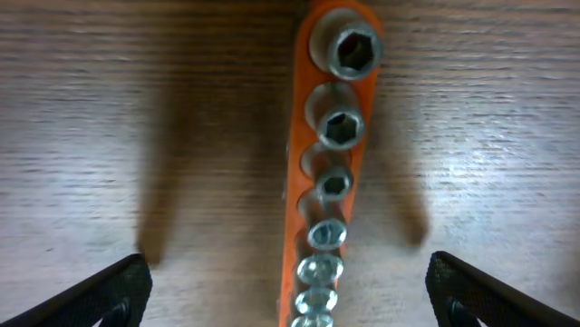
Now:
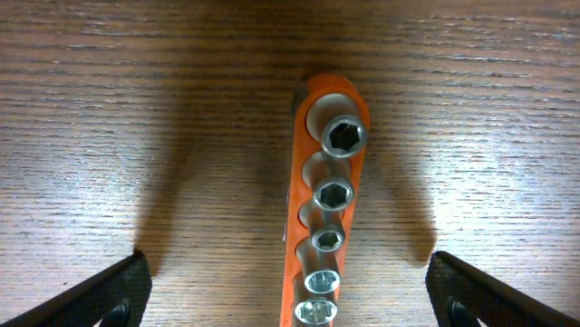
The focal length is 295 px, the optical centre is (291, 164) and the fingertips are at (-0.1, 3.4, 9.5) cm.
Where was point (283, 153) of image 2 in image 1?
[282, 94]
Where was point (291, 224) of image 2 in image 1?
[291, 177]
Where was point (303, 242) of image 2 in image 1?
[305, 195]
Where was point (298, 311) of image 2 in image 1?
[301, 270]
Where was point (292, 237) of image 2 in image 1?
[293, 191]
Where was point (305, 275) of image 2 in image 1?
[309, 229]
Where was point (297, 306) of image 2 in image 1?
[300, 265]
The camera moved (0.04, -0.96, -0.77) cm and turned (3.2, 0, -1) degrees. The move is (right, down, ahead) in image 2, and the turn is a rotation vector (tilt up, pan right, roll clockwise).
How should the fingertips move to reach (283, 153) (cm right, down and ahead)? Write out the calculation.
Match in image 1: (282, 94)
Lens distortion: small
Corrected for the turn = (282, 94) rotated by (-3.2, 0, 1) degrees = (283, 111)
Shift in y = 111 - 153 = -42 px
Pixels from centre = 111 - 164 = -53 px
Depth = (focal length * move down - pixels from centre * move ahead) / shift = (295 * (-0.96) - (-53) * (-0.77)) / (-42) = (-283.2 - 40.81) / (-42) = -324.01 / (-42) = 7.7 cm
Right of the camera = (x - centre x) * depth / focal length = (283 - 291) * 7.7 / 295 = -0.2 cm
Down from the camera = (y - centre y) * depth / focal length = (153 - 164) * 7.7 / 295 = -0.3 cm
From the fingertips = (right, down, depth) - fingertips = (-0.2, -0.3, 7.7) - (-0.1, 3.4, 9.5) = (-0.1, -3.7, -1.8) cm
Between the fingers? no
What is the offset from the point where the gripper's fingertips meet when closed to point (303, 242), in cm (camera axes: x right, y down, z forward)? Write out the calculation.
Match in image 1: (305, 195)
Lens distortion: small
Corrected for the turn = (305, 195) rotated by (-3.2, 0, 1) degrees = (304, 212)
Shift in y = 212 - 242 = -30 px
Pixels from centre = 212 - 164 = 48 px
Depth = (focal length * move down - pixels from centre * move ahead) / shift = (295 * (-0.96) - 48 * (-0.77)) / (-30) = (-283.2 - (-36.96)) / (-30) = -246.24 / (-30) = 8.2 cm
Right of the camera = (x - centre x) * depth / focal length = (303 - 291) * 8.2 / 295 = 0.3 cm
Down from the camera = (y - centre y) * depth / focal length = (242 - 164) * 8.2 / 295 = 2.2 cm
From the fingertips = (right, down, depth) - fingertips = (0.3, 2.2, 8.2) - (-0.1, 3.4, 9.5) = (0.4, -1.2, -1.3) cm
Between the fingers? maybe
